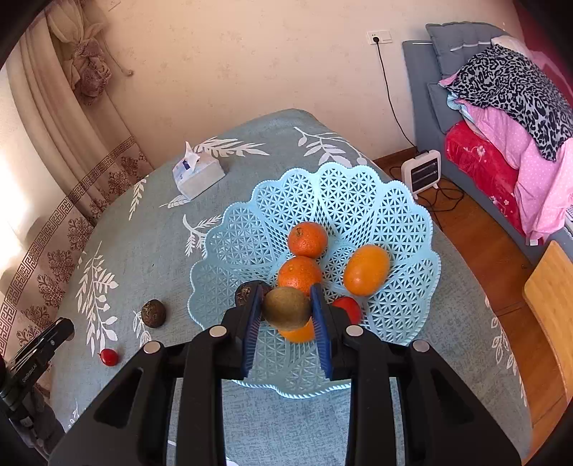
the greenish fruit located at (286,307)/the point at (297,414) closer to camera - the greenish fruit located at (286,307)
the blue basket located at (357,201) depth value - 8.5 in
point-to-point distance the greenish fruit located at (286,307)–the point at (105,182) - 40.4 in
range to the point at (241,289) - 7.8 in
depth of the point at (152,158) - 42.5 in
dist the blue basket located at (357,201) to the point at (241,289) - 5.7 in
